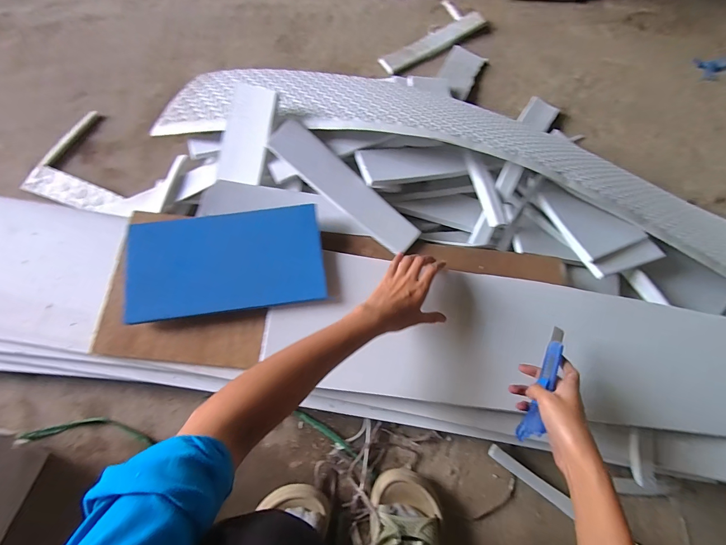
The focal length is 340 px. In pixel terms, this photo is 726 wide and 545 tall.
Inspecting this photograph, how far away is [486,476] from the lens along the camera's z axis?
539 millimetres

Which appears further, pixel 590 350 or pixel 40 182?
pixel 40 182

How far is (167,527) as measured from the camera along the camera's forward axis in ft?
0.65

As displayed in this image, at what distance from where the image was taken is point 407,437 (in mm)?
550

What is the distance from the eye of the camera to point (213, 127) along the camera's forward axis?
618 mm

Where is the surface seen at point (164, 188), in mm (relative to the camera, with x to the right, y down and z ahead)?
(-362, -153, 620)

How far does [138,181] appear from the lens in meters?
0.69

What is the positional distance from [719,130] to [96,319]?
4.259 feet

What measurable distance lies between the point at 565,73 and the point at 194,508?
1035 millimetres

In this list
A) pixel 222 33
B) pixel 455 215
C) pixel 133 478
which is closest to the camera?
pixel 133 478

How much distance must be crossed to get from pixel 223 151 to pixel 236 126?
5.2cm

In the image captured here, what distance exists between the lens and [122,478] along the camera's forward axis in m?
0.22

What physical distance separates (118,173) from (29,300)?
0.939 ft

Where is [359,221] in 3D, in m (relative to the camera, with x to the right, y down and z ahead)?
(-0.006, -0.085, 0.566)

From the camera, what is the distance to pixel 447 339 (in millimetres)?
502

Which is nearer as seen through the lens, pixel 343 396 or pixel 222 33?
pixel 343 396

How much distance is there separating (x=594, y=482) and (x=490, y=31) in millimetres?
946

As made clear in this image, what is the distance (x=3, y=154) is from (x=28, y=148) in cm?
4.2

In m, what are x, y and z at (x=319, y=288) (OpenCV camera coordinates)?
(-0.065, 0.024, 0.508)

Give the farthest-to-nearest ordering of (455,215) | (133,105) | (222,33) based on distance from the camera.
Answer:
(222,33), (133,105), (455,215)

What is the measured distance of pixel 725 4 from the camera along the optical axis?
91.5 centimetres

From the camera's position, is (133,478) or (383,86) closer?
(133,478)

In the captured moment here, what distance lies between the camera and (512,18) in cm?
85.0
